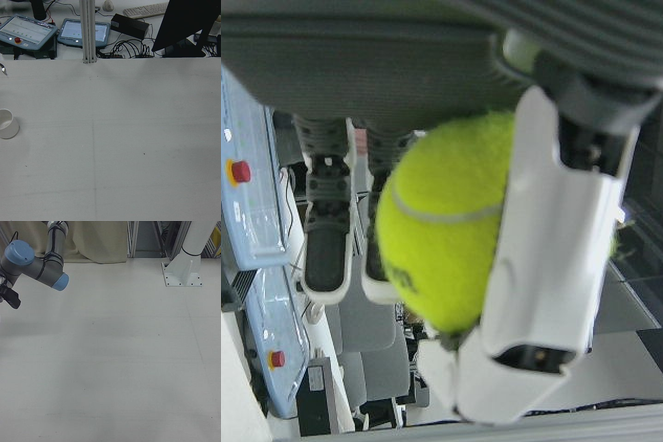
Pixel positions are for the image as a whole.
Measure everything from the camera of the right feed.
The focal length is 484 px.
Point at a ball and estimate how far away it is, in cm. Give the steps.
Position in the image: (449, 225)
Opposite edges: (422, 317), (454, 121)
Size in pixels = √((454 - 422)² + (317 - 121)²) = 199 px
Real size ≈ 4.4 cm
Distance = focal length · real size / size in pixels = 484 · 4.4 / 199 = 10.7 cm
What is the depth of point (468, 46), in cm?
8.2
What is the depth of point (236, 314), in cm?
79.3
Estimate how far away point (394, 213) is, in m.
0.108
